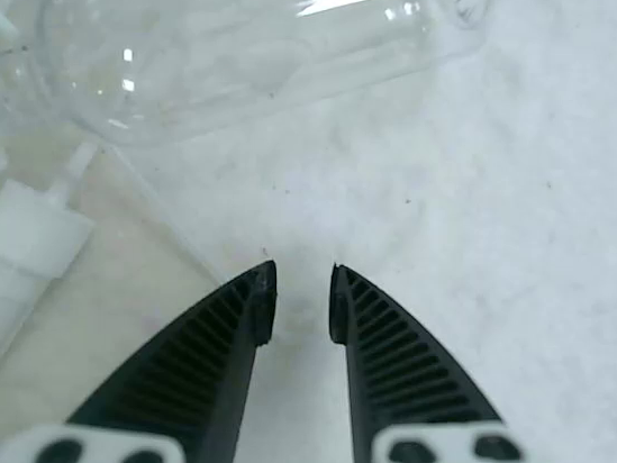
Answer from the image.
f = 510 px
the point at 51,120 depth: 15 centimeters.
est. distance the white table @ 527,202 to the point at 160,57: 11 centimeters.
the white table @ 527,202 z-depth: 14 centimeters.
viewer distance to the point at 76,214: 14 centimeters.
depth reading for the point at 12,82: 14 centimeters.
